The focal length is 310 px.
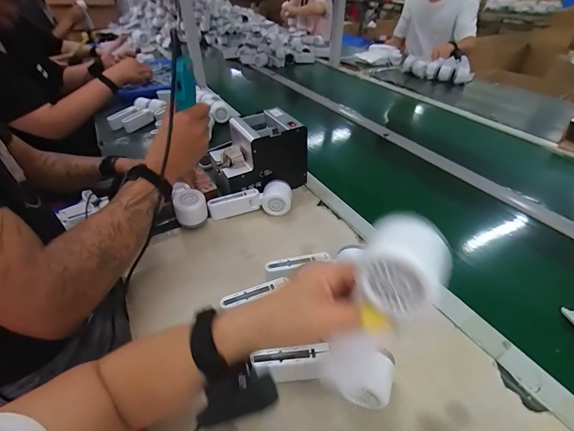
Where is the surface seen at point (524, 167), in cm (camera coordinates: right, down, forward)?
(67.9, -13.8, 87.8)

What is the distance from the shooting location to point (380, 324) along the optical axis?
0.799 feet

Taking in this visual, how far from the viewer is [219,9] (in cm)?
203.5

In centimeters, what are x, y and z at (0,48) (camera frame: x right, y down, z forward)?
(-84.5, -49.2, 90.5)

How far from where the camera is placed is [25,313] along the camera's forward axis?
0.333 m

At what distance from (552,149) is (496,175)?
14.9 cm

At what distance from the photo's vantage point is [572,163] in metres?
0.800

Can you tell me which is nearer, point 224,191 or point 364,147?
point 224,191

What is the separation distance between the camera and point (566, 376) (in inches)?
15.69

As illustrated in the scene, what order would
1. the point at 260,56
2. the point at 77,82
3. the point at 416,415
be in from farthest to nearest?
the point at 260,56 → the point at 77,82 → the point at 416,415

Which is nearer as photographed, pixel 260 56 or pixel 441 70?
pixel 441 70

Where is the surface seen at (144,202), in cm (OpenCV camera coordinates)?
(-20.6, -1.8, 44.7)

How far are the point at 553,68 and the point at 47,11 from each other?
2.886 m

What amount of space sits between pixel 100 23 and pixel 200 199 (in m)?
2.336

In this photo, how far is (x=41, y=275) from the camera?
337 millimetres

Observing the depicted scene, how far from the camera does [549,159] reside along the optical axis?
83.6cm

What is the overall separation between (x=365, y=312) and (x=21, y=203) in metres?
0.531

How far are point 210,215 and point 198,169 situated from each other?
0.448 ft

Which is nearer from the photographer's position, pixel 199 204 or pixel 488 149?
pixel 199 204

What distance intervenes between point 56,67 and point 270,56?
0.833 metres

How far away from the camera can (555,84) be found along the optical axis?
1946mm

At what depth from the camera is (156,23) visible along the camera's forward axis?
5.682ft

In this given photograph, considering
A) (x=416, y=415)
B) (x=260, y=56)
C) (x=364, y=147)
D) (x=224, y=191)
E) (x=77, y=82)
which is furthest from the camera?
(x=364, y=147)
